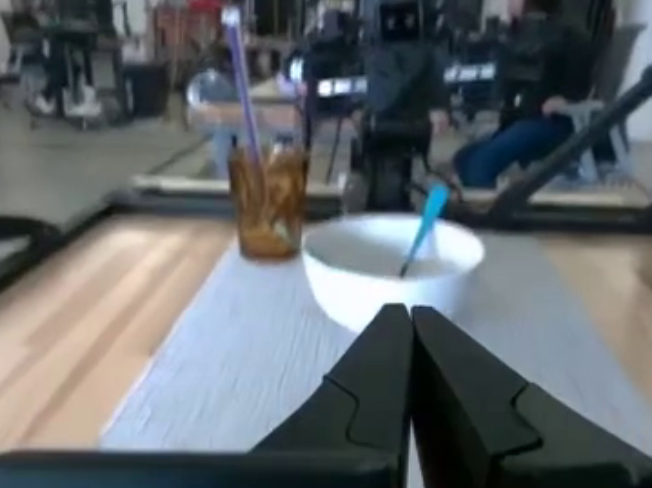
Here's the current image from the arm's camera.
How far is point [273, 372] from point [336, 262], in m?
around 0.126m

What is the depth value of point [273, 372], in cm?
around 45.8cm

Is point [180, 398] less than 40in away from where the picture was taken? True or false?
true

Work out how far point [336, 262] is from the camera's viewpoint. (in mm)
around 539mm

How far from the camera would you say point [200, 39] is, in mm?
around 4438mm

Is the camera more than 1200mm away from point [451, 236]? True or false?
false

